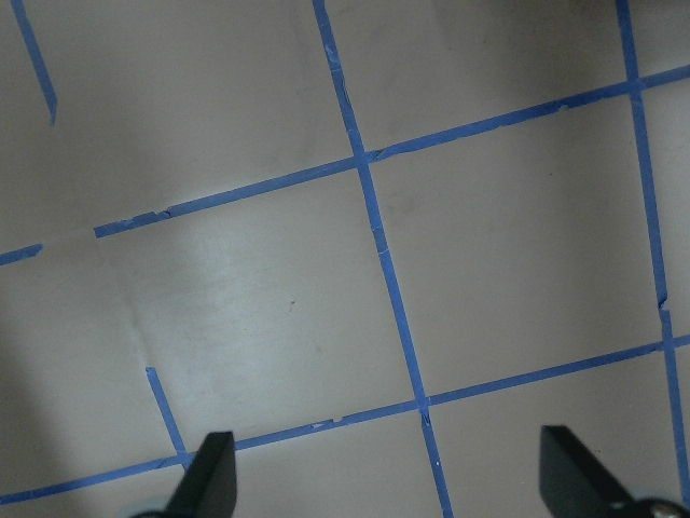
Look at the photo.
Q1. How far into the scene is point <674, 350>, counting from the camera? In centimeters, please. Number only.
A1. 46.8

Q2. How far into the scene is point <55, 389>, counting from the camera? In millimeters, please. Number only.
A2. 488

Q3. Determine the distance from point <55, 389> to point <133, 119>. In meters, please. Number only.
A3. 0.273

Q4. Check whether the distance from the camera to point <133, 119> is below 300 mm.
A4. No

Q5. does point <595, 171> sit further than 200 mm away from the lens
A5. Yes

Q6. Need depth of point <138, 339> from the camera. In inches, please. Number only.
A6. 18.7

